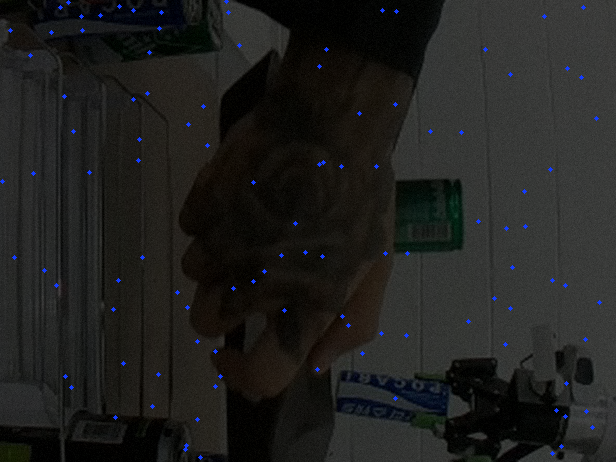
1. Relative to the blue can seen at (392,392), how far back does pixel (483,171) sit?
Approximately 129.0 cm.
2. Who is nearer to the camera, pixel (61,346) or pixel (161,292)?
Pixel (61,346), I think.
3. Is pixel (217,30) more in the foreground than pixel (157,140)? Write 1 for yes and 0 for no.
1
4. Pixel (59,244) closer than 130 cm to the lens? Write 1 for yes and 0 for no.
1
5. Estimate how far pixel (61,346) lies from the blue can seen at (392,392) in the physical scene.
Just about 39.7 cm.
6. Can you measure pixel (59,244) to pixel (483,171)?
Somewhere around 169.7 cm.
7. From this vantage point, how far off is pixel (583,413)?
The camera is 80.5 cm from pixel (583,413).
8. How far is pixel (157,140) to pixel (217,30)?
About 25.5 cm, straight-line.
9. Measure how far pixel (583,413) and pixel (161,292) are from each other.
The distance is about 51.1 cm.
